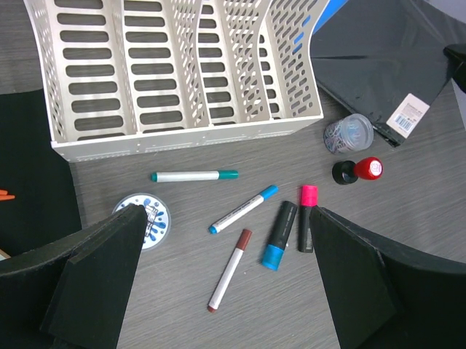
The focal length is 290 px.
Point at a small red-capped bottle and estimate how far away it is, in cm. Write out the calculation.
Location: (346, 172)
Edges: (332, 174), (382, 166)
Size in the image = √((382 − 332)² + (174 − 166)²) = 51 px
Real size ≈ 8.1 cm
Depth = focal length × real size / size in the image = 290 × 8.1 / 51 = 46.1 cm
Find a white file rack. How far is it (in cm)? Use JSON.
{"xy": [144, 76], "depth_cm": 39.5}
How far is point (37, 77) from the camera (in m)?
0.350
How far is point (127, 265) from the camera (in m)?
0.122
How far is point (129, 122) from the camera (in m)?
0.381
